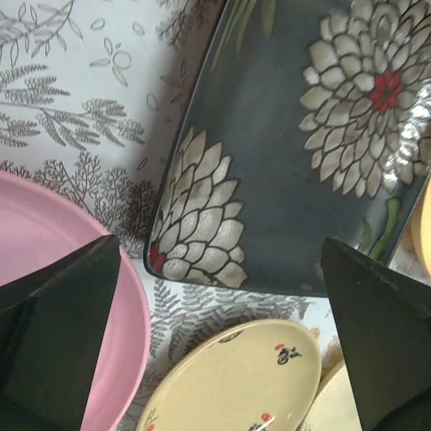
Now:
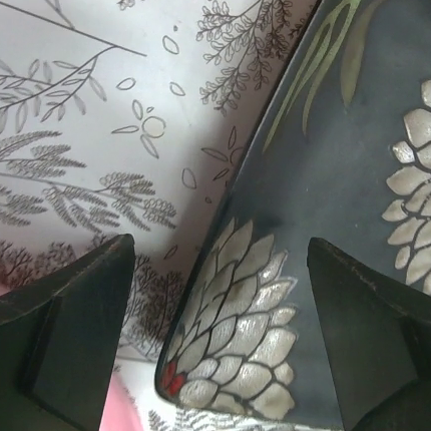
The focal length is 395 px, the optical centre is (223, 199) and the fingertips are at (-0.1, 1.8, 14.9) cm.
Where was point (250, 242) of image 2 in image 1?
[204, 148]
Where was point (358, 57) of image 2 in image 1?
[273, 0]
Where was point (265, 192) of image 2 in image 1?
[213, 110]
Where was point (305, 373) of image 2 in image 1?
[252, 252]
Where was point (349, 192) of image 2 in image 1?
[274, 108]
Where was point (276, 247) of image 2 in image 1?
[223, 152]
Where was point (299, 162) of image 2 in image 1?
[236, 84]
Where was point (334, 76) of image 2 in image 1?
[257, 16]
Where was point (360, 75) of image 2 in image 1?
[275, 15]
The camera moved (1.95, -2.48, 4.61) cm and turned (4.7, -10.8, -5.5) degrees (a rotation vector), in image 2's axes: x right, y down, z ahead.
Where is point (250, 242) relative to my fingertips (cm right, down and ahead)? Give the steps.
Same point in image 1: (204, 148)
Lens distortion: small
With the camera's turn undone = (204, 148) rotated by (-4.7, 10.8, 5.5) degrees = (282, 182)
Parallax in y = 182 - 242 = -60 px
Pixels from centre = 182 - 199 = -17 px
Depth = (focal length * move down - pixels from centre * move ahead) / parallax = (395 * (-2.48) - (-17) * 4.61) / (-60) = (-979.6 - (-78.37)) / (-60) = -901.23 / (-60) = 15.0 cm
Right of the camera = (x - centre x) * depth / focal length = (250 - 223) * 15.0 / 395 = 1.0 cm
Down from the camera = (y - centre y) * depth / focal length = (242 - 199) * 15.0 / 395 = 1.6 cm
From the fingertips = (right, down, depth) - fingertips = (1.0, 1.6, 15.0) - (-0.1, 1.8, 14.9) = (1.1, -0.2, 0.1) cm
If I closed now, would that point be between the fingertips? yes
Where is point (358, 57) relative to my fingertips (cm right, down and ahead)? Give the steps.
Same point in image 1: (273, 0)
Lens distortion: small
With the camera's turn undone = (273, 0) rotated by (-4.7, 10.8, 5.5) degrees = (366, 40)
Parallax in y = 40 - 57 = -17 px
Pixels from centre = 40 - 199 = -159 px
Depth = (focal length * move down - pixels from centre * move ahead) / parallax = (395 * (-2.48) - (-159) * 4.61) / (-17) = (-979.6 - (-732.99)) / (-17) = -246.61 / (-17) = 14.5 cm
Right of the camera = (x - centre x) * depth / focal length = (358 - 223) * 14.5 / 395 = 5.0 cm
Down from the camera = (y - centre y) * depth / focal length = (57 - 199) * 14.5 / 395 = -5.2 cm
From the fingertips = (right, down, depth) - fingertips = (5.0, -5.2, 14.5) - (-0.1, 1.8, 14.9) = (5.1, -7.0, -0.4) cm
If I closed now, would that point be between the fingertips? no
